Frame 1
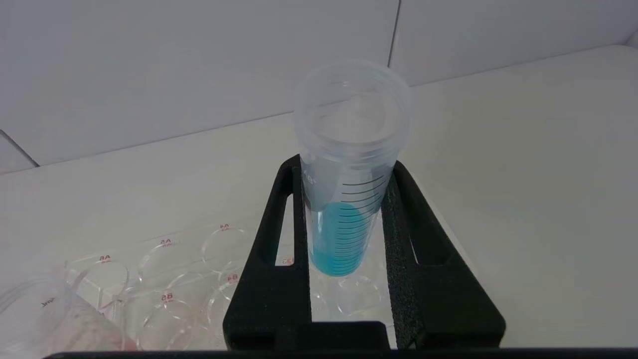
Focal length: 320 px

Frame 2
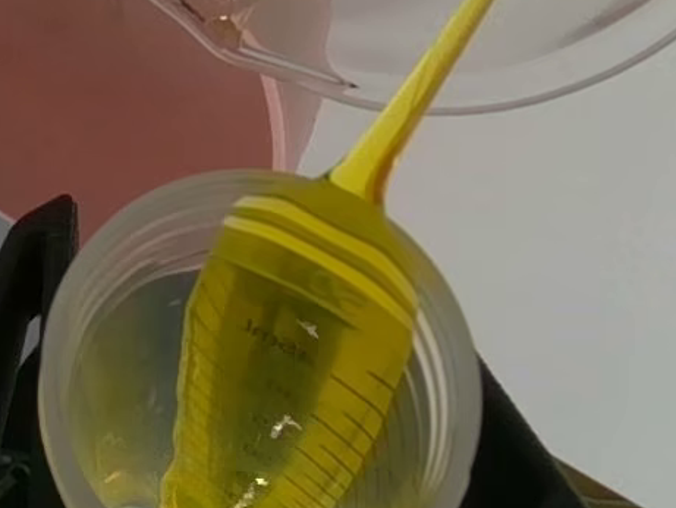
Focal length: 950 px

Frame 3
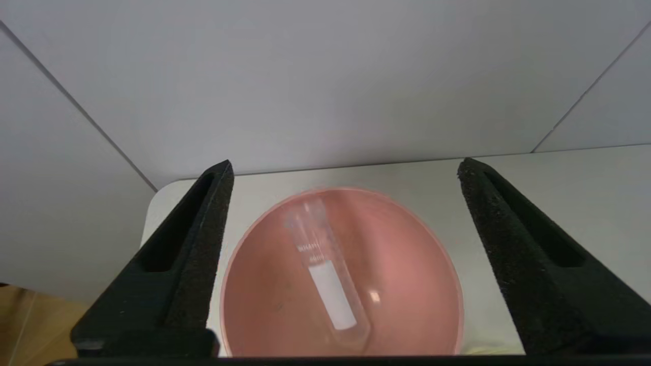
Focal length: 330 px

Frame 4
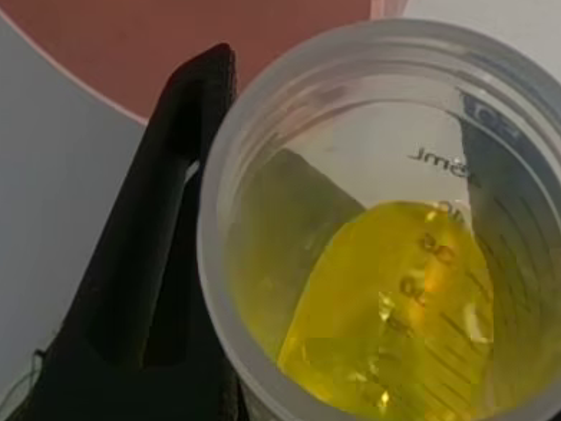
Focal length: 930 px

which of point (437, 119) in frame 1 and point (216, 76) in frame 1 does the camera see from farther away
point (437, 119) in frame 1

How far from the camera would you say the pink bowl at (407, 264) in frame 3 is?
0.241m

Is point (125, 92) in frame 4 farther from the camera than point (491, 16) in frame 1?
no

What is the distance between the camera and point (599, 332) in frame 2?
0.305m

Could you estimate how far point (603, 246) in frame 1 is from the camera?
0.283m

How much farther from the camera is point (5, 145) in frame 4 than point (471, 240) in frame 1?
0.207m

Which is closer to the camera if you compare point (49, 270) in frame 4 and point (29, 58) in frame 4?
point (29, 58) in frame 4

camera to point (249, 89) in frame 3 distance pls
0.234m

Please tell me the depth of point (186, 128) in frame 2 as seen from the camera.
0.247m

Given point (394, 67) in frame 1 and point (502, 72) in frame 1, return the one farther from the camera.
point (502, 72) in frame 1

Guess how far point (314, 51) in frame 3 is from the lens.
0.210m

